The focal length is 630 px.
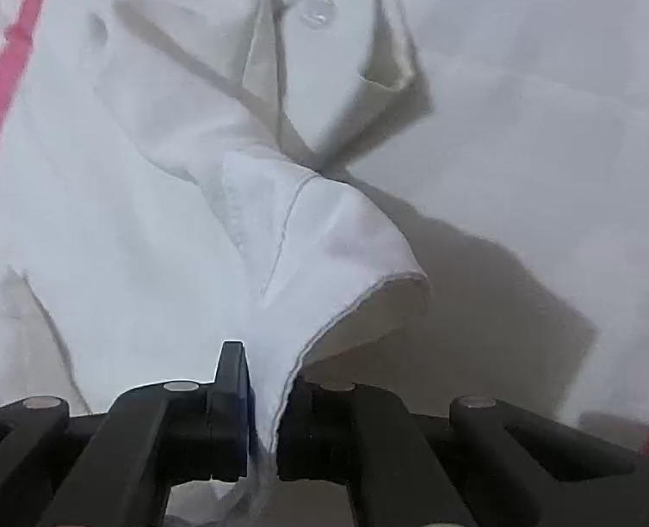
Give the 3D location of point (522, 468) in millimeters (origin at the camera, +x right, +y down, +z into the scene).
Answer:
(24, 25, 73)

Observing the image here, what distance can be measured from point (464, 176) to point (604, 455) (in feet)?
0.332

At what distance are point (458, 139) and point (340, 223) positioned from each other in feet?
0.209

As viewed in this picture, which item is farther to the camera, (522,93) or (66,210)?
(66,210)

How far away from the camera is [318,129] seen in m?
0.187

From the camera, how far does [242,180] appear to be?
147 mm

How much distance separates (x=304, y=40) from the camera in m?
0.197

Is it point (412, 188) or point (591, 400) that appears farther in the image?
point (412, 188)

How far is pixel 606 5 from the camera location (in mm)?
140

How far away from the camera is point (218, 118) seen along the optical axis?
16.9cm

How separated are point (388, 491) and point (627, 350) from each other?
0.095 meters

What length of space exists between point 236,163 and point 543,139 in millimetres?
76

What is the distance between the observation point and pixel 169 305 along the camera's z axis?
22.8cm

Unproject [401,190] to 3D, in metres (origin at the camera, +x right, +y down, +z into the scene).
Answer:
(0.022, -0.020, 0.180)

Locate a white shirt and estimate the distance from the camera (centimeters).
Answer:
(479, 27), 16.5 centimeters

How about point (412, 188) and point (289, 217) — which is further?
point (412, 188)

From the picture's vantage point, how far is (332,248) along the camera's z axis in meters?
0.117

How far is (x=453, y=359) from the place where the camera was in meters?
0.166
